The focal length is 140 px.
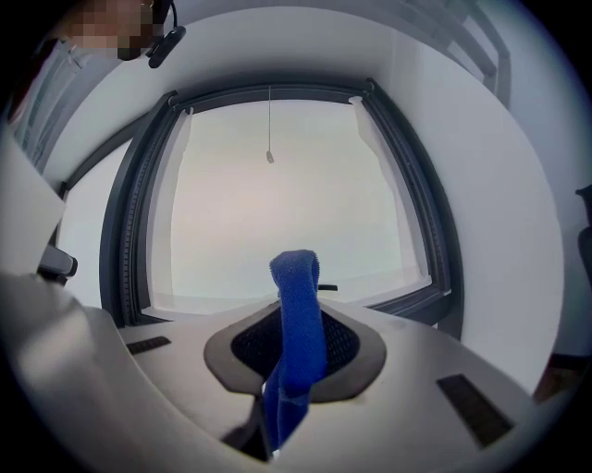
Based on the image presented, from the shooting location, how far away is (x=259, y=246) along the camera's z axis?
0.312 m

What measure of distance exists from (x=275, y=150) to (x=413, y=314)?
546mm

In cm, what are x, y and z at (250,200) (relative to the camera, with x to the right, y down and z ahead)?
(-11.7, -8.0, 33.3)

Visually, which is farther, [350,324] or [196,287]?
[196,287]

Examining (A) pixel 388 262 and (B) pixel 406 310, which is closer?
(B) pixel 406 310

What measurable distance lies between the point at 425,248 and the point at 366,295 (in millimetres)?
207

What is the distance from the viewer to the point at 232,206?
1.078 feet

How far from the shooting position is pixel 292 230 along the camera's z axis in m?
0.322

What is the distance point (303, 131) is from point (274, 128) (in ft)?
0.318

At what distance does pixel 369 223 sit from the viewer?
335 mm

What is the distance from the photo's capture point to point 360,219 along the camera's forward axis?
0.335m

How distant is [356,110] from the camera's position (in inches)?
16.68

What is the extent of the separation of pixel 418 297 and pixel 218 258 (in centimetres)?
48.0

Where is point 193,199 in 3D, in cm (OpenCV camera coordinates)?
(-28.7, -9.4, 32.8)

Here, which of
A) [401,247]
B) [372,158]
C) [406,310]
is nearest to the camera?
[406,310]

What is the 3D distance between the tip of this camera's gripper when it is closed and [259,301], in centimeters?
22.2

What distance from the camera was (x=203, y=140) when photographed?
371 millimetres

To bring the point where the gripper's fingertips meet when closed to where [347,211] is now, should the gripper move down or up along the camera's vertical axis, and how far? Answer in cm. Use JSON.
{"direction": "up", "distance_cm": 10.8}

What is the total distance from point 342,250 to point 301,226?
0.374 feet

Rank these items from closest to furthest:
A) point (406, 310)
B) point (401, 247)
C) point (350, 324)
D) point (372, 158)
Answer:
1. point (350, 324)
2. point (406, 310)
3. point (401, 247)
4. point (372, 158)

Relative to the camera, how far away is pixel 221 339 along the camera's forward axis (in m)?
0.052

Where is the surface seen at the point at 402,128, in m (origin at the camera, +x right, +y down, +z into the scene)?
(0.345, -0.340, 0.322)

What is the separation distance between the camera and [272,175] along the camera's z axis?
0.350 metres

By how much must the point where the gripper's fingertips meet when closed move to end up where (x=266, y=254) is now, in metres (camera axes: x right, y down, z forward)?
(-0.062, -0.004, 0.203)

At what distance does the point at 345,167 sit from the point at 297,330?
16.07 inches

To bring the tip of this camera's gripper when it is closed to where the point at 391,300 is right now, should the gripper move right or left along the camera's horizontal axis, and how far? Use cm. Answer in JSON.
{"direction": "right", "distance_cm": 21.6}
